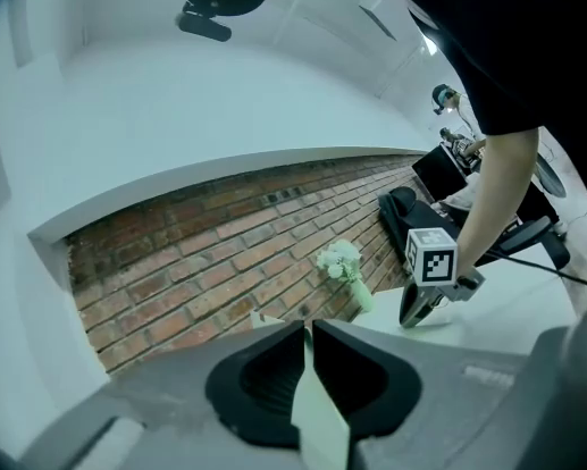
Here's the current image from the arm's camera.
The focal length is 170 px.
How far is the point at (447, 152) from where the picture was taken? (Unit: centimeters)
~113.1 centimeters
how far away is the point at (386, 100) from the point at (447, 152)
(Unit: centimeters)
~243.8 centimeters
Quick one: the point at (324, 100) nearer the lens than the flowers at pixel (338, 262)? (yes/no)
no
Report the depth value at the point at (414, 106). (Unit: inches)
~100.9 inches
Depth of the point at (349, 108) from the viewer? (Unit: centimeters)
~115.6 centimeters
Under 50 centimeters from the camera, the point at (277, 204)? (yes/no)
no
